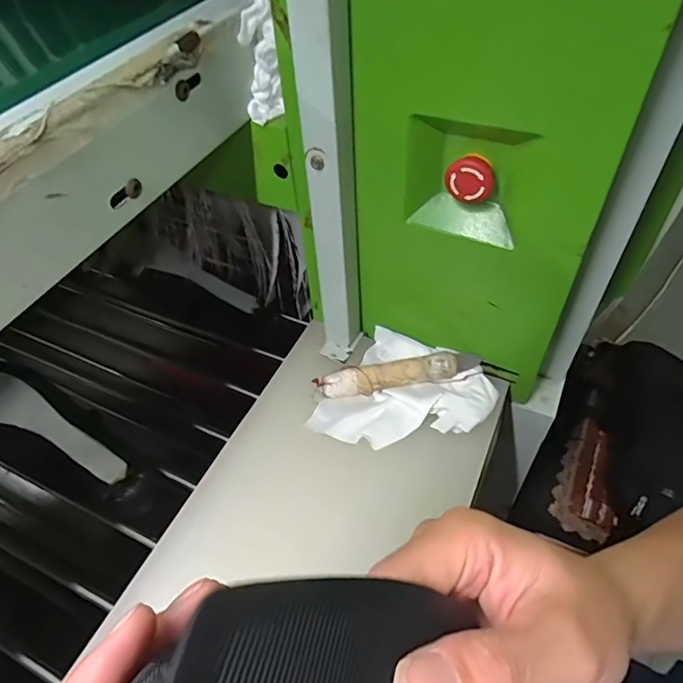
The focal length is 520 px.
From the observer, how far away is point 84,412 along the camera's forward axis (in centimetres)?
56.0

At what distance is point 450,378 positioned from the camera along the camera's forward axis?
533 mm

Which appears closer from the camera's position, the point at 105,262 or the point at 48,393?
the point at 48,393

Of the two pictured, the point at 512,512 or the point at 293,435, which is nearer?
the point at 293,435

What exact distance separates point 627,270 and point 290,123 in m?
0.376

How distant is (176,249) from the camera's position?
66.6 cm

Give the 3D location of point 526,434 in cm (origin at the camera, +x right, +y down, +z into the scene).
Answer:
(21.2, 10.7, 59.2)

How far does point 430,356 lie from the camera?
0.541 m

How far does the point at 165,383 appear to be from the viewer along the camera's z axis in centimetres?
61.0

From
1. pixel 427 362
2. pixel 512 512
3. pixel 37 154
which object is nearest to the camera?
pixel 37 154

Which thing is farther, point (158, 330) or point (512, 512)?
point (512, 512)

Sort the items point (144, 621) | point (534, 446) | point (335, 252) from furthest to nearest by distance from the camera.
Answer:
point (534, 446) → point (335, 252) → point (144, 621)

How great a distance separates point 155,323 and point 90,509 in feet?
0.754

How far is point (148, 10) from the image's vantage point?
1.457 ft

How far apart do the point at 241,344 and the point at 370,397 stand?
212 mm

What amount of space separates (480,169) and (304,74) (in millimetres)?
148

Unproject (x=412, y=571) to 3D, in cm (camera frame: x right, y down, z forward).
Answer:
(2.7, 8.7, 19.6)

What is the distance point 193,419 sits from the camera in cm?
59.9

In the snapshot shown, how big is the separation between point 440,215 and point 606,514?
48.2 cm

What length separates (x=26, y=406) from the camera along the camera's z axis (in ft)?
1.777

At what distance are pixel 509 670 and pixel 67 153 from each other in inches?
13.09

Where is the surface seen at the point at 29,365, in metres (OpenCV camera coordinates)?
(-0.336, 0.026, 0.557)

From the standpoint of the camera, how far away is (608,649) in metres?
0.194
